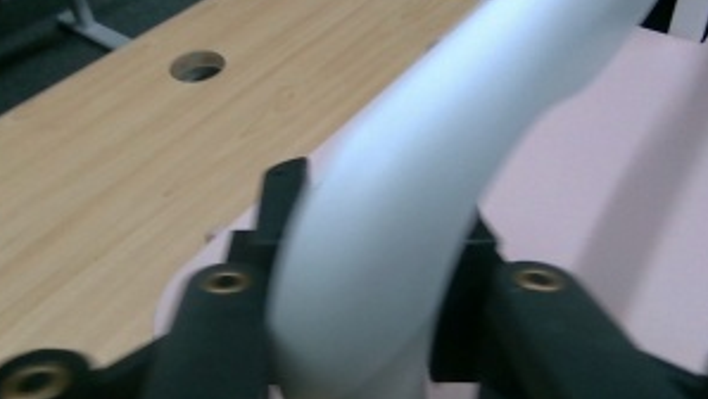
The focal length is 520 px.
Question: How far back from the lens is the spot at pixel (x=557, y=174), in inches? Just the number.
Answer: 8.5

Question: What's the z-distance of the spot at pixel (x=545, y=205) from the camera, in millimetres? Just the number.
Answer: 206

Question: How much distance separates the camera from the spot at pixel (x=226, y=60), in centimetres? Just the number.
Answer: 46.3

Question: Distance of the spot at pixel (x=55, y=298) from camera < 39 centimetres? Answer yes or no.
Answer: yes

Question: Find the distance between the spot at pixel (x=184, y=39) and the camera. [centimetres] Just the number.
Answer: 48.8

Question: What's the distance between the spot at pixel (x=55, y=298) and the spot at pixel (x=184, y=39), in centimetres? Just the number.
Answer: 28.9

